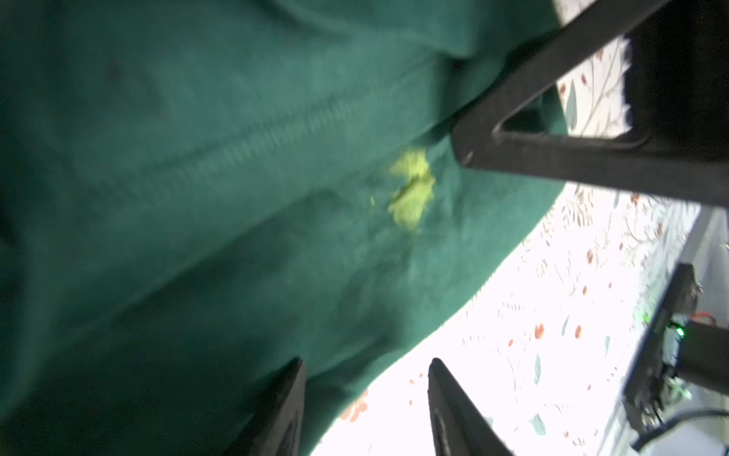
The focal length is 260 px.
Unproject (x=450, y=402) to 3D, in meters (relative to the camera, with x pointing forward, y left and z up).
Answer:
(0.072, -0.024, -0.046)

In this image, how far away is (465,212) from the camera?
0.368 ft

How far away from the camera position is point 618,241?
23.3 cm

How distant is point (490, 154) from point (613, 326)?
0.269 meters

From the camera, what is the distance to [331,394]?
105 mm

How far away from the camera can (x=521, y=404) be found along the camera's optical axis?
174mm

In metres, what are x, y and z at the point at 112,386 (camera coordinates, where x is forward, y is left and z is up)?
(0.070, 0.069, -0.040)

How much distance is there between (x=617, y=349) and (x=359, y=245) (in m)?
0.300

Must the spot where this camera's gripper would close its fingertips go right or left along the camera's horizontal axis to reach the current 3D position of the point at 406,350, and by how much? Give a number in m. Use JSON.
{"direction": "right", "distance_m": 0.020}

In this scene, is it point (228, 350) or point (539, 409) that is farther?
point (539, 409)

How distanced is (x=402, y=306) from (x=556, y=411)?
18.5 cm

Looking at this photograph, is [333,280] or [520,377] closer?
[333,280]

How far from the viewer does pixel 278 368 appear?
91 mm

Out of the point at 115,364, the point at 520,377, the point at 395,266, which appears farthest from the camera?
the point at 520,377

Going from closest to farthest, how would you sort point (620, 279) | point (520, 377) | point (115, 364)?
point (115, 364)
point (520, 377)
point (620, 279)

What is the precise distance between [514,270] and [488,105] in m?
0.120

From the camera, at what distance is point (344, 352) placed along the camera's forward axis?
4.19 inches

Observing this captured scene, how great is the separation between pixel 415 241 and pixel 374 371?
0.057 m

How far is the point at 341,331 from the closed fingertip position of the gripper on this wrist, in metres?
0.018

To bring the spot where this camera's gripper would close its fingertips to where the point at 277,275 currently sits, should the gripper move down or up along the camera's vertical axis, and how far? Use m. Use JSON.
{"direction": "up", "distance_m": 0.036}

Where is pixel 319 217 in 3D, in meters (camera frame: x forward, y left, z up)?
(0.091, 0.016, 0.004)

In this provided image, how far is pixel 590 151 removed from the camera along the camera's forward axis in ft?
0.231

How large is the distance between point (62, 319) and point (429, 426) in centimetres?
15.2

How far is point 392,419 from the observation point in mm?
124

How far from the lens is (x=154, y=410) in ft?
0.245

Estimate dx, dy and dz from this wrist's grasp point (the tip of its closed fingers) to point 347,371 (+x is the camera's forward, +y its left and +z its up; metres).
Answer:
(0.014, 0.007, -0.006)
